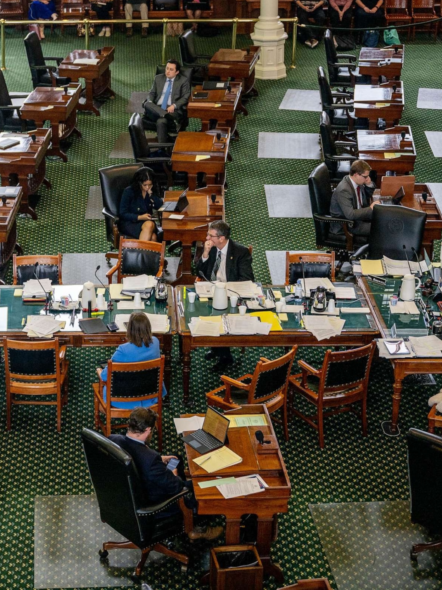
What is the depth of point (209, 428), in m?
6.20
